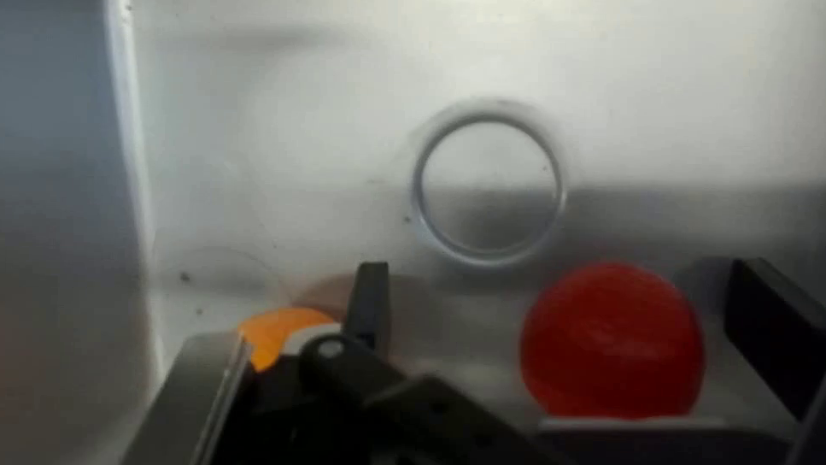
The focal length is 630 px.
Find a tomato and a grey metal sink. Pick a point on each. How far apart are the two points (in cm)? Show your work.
Tomato: pixel (612, 342), depth: about 14.7 cm
Grey metal sink: pixel (489, 33), depth: about 16.6 cm
Gap in the image plane: about 8.3 cm
Depth gap = 16.6 - 14.7 = 1.9 cm
Total distance = sqrt(gap in the image plane^2 + depth gap^2) = sqrt(8.3^2 + 1.9^2) = 8.5 cm
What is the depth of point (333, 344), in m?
0.114
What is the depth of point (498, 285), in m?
0.182
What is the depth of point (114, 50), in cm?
18.4
